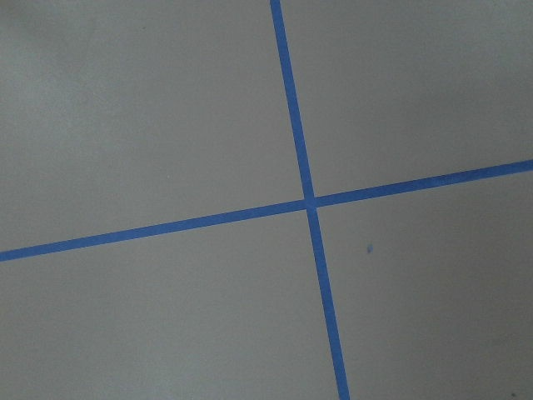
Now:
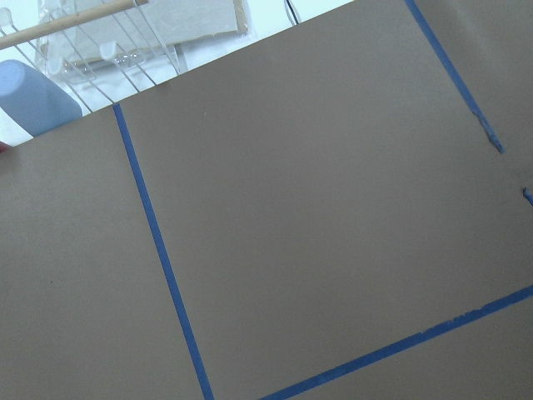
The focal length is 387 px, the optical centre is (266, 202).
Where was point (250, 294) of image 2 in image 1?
[370, 82]
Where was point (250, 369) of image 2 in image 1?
[355, 161]
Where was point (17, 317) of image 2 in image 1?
[100, 61]
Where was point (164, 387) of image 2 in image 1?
[256, 162]
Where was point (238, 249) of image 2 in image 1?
[367, 30]
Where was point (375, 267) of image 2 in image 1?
[524, 78]
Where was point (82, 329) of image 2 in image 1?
[172, 87]
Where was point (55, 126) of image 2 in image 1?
out of view
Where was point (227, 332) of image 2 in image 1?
[337, 118]
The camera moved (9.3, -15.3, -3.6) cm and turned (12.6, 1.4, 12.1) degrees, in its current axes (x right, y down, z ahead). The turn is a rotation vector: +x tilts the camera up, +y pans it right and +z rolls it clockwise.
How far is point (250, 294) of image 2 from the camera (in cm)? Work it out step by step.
Same point in image 1: (370, 82)
Lens distortion: small
Corrected for the turn = (370, 82) rotated by (-12.6, -1.4, -12.1) degrees = (338, 154)
Parallax in y = 154 - 294 = -140 px
Pixels from centre = 154 - 202 = -48 px
Depth = (focal length × move down - pixels from centre × move ahead) / parallax = (387 × (-15.3) - (-48) × (-3.6)) / (-140) = (-5921.1 - 172.8) / (-140) = -6093.9 / (-140) = 43.5 cm
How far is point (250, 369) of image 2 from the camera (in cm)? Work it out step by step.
Same point in image 1: (355, 161)
Lens distortion: small
Corrected for the turn = (355, 161) rotated by (-12.6, -1.4, -12.1) degrees = (343, 229)
Parallax in y = 229 - 369 = -140 px
Pixels from centre = 229 - 202 = 27 px
Depth = (focal length × move down - pixels from centre × move ahead) / parallax = (387 × (-15.3) - 27 × (-3.6)) / (-140) = (-5921.1 - (-97.2)) / (-140) = -5823.9 / (-140) = 41.6 cm
